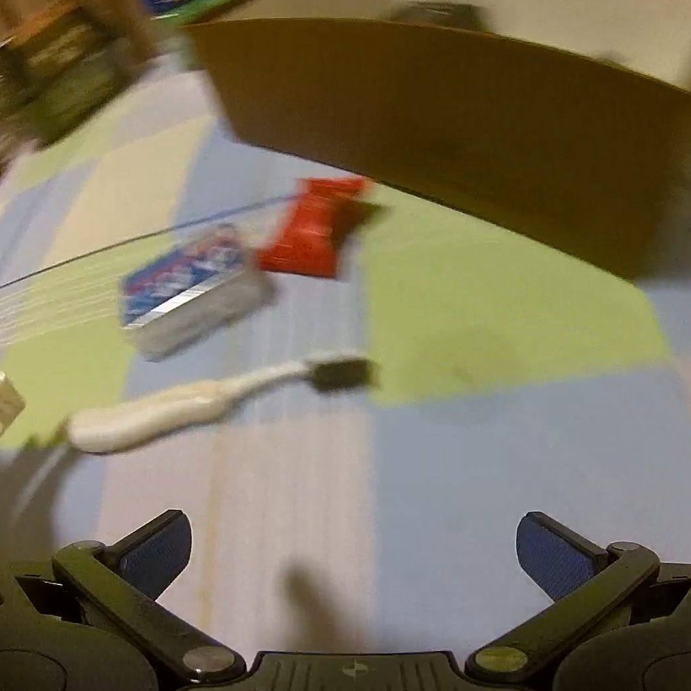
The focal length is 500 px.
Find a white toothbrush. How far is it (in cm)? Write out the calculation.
Pixel: (196, 405)
Opposite edges: (213, 379), (224, 419)
Size in pixels = √((224 − 213)² + (419 − 379)²) = 41 px
True size ≈ 2.1 cm
Distance = focal length × true size ÷ size in pixels = 500 × 2.1 ÷ 41 = 25.6 cm
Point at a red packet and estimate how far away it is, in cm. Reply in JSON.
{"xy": [315, 228], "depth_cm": 27.0}
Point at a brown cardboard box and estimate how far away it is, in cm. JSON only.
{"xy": [461, 129], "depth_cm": 22.3}
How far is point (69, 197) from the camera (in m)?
0.42
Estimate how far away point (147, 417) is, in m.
0.24
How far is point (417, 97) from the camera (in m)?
0.22
